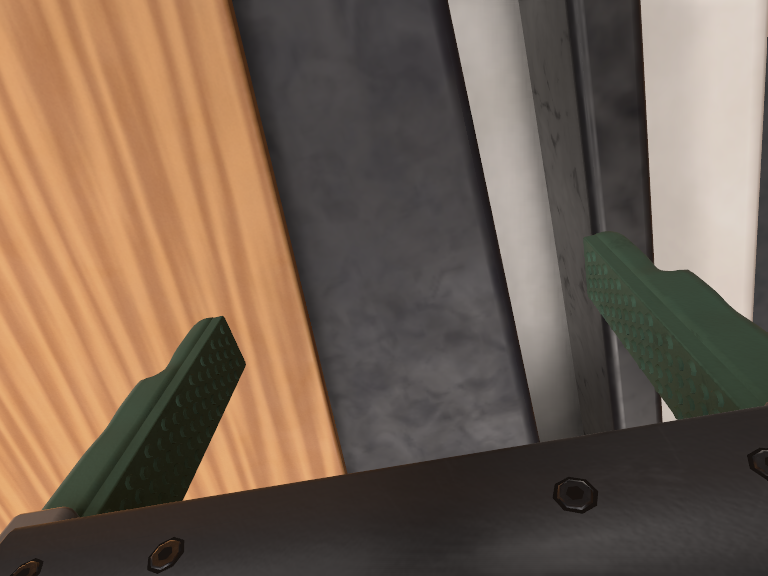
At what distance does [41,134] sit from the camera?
0.336 meters

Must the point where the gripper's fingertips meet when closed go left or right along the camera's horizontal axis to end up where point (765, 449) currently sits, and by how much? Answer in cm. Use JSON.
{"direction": "right", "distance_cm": 3.6}

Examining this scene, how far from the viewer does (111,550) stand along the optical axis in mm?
65

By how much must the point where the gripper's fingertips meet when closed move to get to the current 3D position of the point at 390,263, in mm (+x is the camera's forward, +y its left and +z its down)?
(245, 0, -25)

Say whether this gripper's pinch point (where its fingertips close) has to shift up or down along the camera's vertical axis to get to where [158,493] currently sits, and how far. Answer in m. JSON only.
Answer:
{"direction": "down", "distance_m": 0.040}

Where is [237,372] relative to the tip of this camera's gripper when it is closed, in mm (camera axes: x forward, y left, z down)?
(2, 52, 21)

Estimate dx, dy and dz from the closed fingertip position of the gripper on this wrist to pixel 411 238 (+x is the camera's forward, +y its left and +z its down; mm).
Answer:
(235, -16, -44)

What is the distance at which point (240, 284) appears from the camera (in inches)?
15.32

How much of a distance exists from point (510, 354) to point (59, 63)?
40.1 centimetres

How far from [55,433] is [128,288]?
0.188 metres

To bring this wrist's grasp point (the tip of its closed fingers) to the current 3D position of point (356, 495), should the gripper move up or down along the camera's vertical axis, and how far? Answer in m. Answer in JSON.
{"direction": "down", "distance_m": 0.021}

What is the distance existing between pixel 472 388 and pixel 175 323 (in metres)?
0.267

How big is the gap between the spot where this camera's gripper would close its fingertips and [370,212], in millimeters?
235

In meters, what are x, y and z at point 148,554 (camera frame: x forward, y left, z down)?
(0.063, 0.030, 0.034)

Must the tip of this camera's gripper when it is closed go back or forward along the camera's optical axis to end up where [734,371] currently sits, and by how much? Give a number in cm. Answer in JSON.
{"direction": "back", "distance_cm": 7.1}

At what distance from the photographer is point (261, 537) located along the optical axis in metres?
0.061

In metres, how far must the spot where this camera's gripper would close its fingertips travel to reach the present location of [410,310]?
0.266

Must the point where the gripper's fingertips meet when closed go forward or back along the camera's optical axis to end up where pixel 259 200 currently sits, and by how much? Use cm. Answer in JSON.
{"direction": "forward", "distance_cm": 20.5}

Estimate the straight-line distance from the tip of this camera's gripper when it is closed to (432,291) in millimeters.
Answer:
259

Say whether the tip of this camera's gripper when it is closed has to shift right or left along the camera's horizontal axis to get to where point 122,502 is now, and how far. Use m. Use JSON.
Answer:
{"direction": "left", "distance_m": 0.057}
